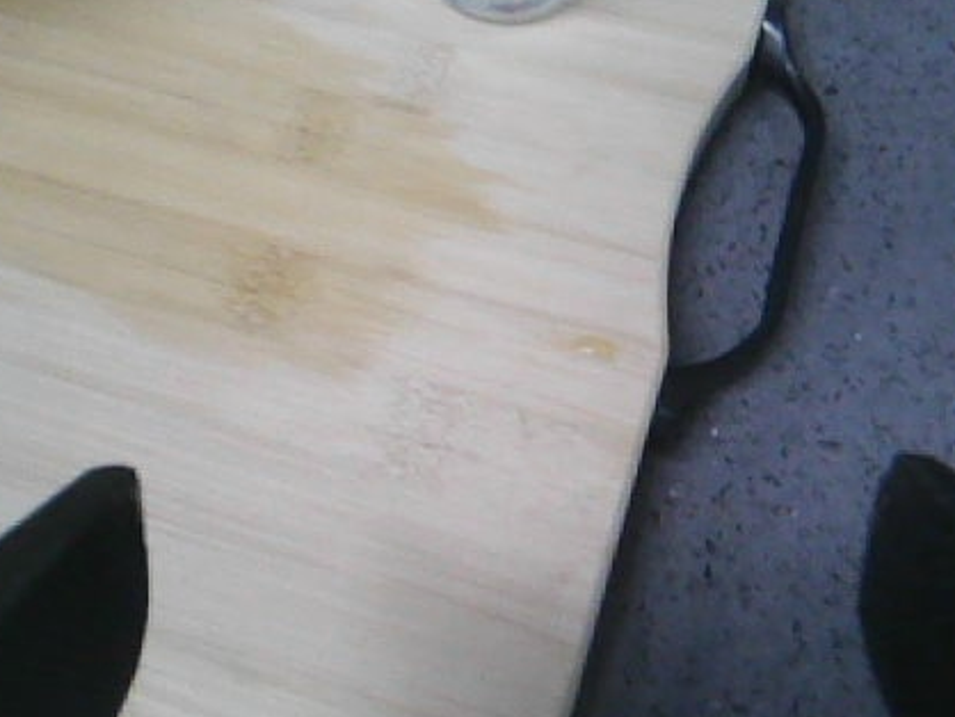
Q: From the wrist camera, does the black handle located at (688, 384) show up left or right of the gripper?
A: Right, I think.
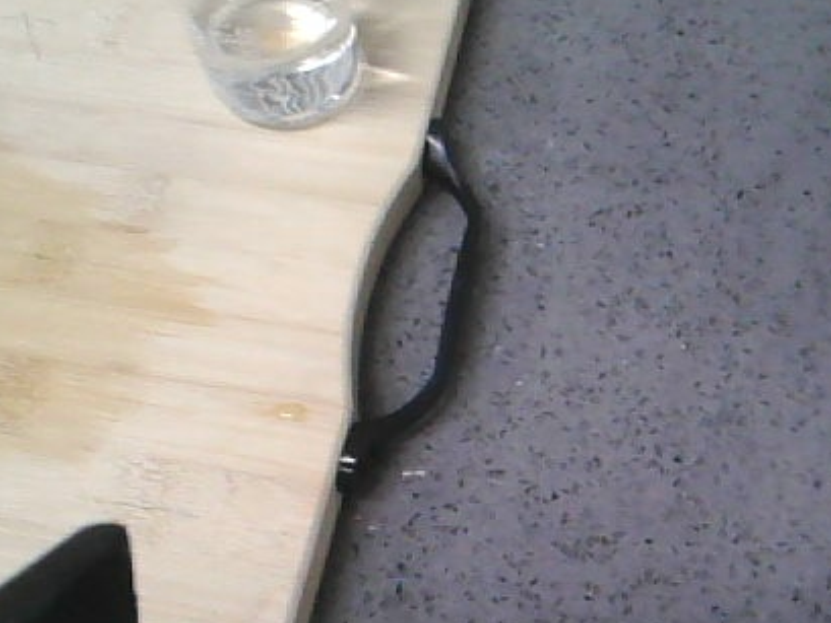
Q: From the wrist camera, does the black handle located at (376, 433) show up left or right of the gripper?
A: Left, I think.
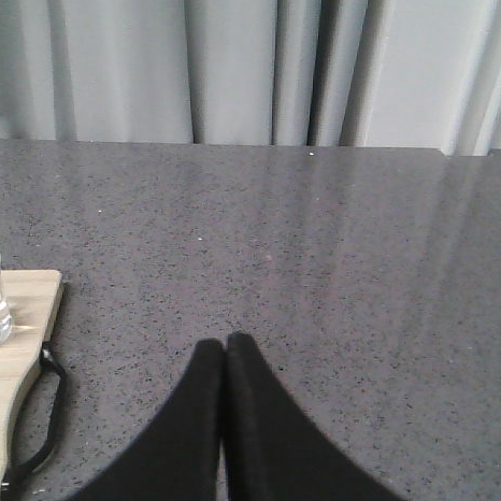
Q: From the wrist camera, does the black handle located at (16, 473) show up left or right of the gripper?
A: Left, I think.
